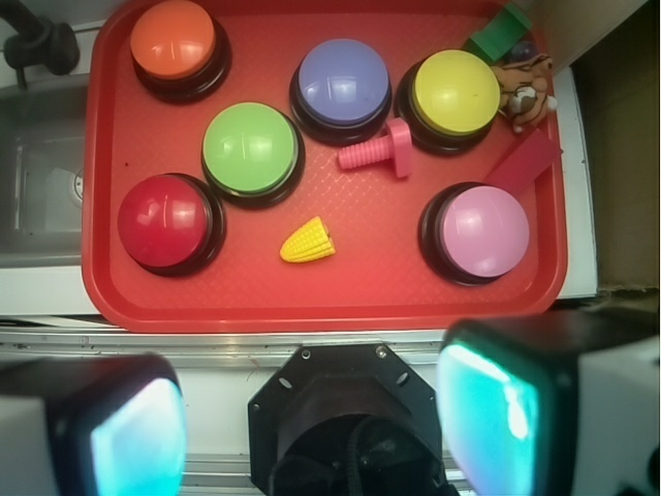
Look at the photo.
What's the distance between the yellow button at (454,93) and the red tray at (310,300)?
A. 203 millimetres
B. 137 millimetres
A.
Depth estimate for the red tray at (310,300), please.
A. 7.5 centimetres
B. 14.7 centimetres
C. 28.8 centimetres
C.
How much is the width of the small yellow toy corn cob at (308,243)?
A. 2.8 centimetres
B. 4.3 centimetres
A.
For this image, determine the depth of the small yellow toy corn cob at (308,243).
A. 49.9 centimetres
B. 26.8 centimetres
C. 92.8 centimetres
B.
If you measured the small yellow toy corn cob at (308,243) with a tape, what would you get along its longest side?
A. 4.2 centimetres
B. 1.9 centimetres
A.
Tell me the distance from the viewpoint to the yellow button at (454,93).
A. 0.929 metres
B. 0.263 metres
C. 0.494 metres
B.
